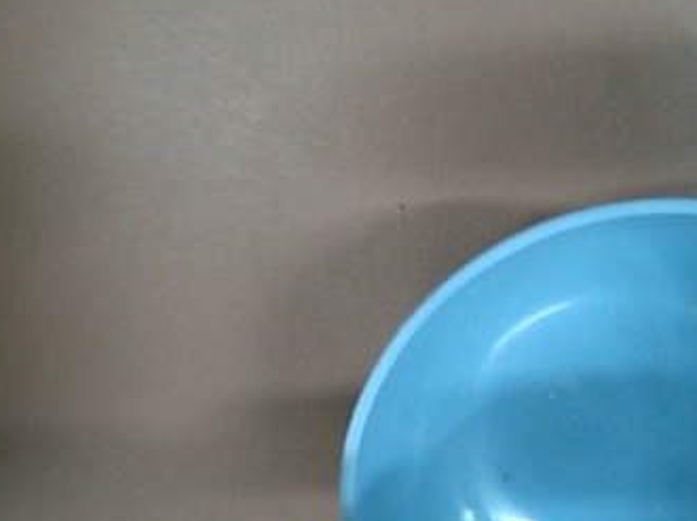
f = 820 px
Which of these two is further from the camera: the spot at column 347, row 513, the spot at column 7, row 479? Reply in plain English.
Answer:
That would be the spot at column 7, row 479.
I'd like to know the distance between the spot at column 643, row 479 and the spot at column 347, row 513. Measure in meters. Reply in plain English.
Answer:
They're about 0.08 meters apart.
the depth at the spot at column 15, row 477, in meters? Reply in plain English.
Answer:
About 0.24 meters from the camera.
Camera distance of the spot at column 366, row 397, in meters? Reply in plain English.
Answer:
Looks like 0.19 meters.
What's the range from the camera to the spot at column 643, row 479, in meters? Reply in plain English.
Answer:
Somewhere near 0.21 meters.
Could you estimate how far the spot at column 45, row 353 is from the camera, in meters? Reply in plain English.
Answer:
Close to 0.23 meters.
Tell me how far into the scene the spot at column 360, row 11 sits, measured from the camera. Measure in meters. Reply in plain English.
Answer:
About 0.21 meters.
